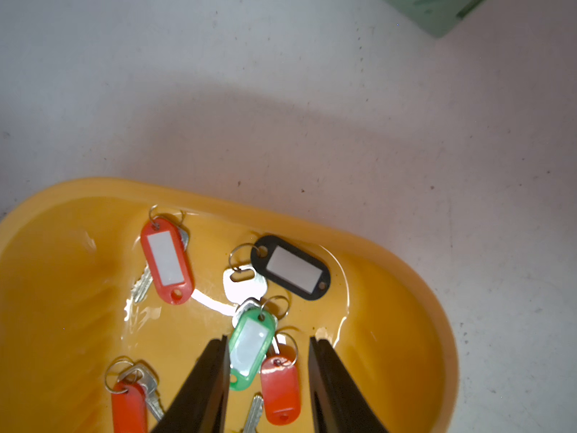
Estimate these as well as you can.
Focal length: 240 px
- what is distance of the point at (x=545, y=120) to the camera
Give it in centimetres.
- Roughly 13.3cm.
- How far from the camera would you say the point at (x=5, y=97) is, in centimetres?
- It's 12.4cm away.
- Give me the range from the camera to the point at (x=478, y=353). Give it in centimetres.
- Its depth is about 15.4cm.
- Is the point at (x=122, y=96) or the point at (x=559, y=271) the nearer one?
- The point at (x=122, y=96) is in front.
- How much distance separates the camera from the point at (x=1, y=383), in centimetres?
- It's about 9.3cm away.
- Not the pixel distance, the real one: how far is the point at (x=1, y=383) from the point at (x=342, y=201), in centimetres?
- roughly 17.1cm
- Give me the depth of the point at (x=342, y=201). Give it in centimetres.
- The point at (x=342, y=201) sits about 13.8cm away.
